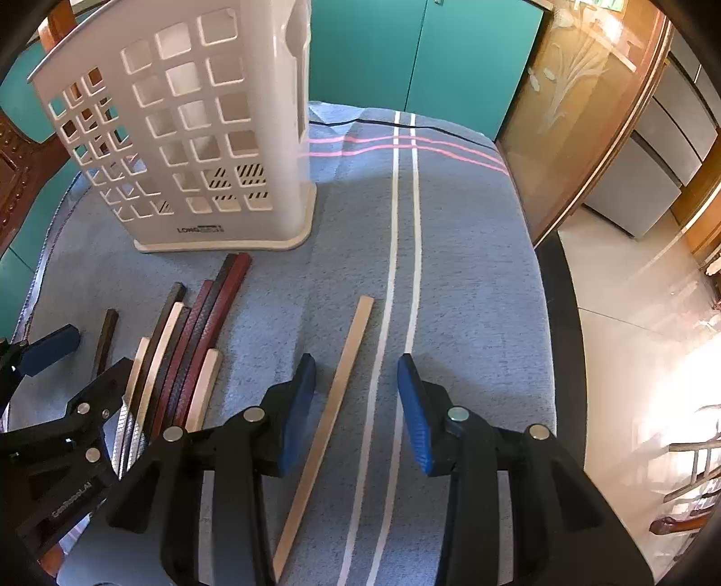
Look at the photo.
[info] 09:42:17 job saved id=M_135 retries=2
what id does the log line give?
M_135

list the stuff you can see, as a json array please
["white plastic basket", "pale sticks", "dark brown and reddish sticks", "blue-grey striped cloth", "black gripper with blue tips", "teal cabinets", "carved wooden chair", "shiny tiled floor"]

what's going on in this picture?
a robot gripper is held over a blue-grey cloth with a pale stick between its jaws, a group of dark and light sticks to the left and a white plastic basket behind them.

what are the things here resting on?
a table covered with a blue-grey cloth

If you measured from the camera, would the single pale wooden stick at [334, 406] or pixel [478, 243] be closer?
single pale wooden stick at [334, 406]

